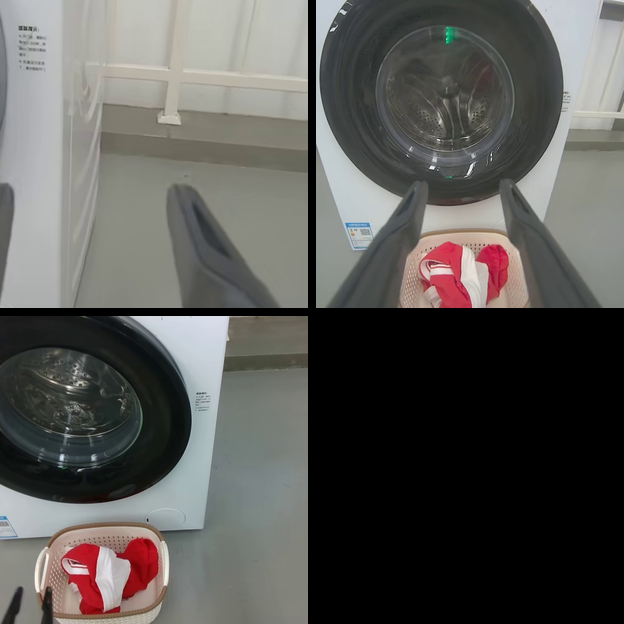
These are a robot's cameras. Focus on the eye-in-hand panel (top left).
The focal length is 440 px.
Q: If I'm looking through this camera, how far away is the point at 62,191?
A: 0.50 m
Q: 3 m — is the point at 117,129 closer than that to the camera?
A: Yes
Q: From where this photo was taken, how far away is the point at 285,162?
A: 1.34 m
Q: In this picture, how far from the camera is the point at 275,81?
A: 1.38 m
